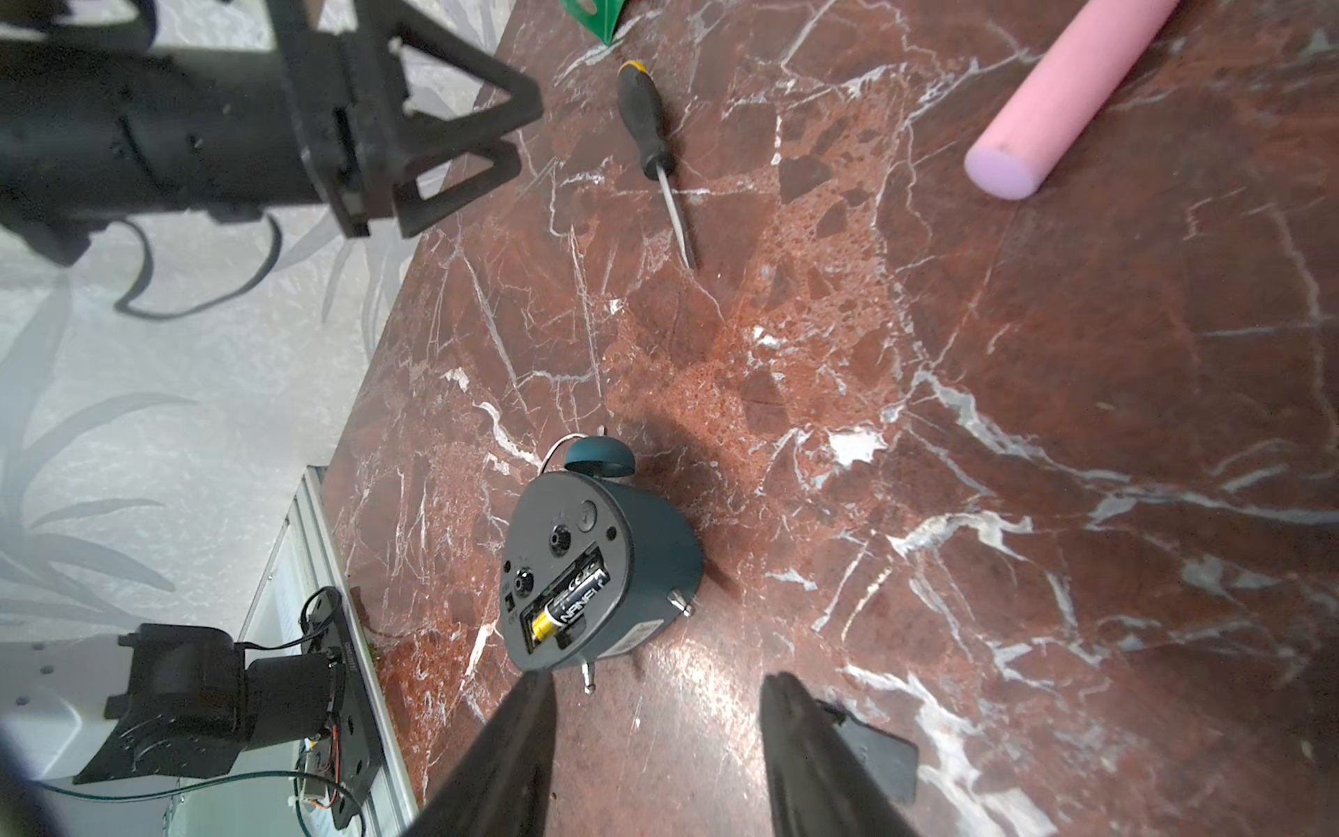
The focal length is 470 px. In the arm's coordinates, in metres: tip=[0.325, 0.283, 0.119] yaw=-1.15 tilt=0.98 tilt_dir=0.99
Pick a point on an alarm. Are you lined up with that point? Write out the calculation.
Alarm: at (636, 552)
Where the gripper would land, going straight down: (841, 642)
Error right in the image ≈ -0.061 m
Error up in the image ≈ 0.030 m
Image right, in the arm's axes = (cos(yaw), sin(yaw)) = (cos(-1.15), sin(-1.15)) = (0.408, -0.913)
Image up, in the arm's axes = (-sin(yaw), cos(yaw)) = (0.913, 0.408)
Move = error right · image right + error up · image up = -0.061 · (0.408, -0.913) + 0.030 · (0.913, 0.408) = (0.003, 0.068) m
Target = tip + move = (0.325, 0.283) + (0.003, 0.068) = (0.328, 0.351) m
Length of the move = √(0.003² + 0.068²) = 0.068 m
Lined up (within 0.02 m)? 0.068 ≥ 0.02, so no
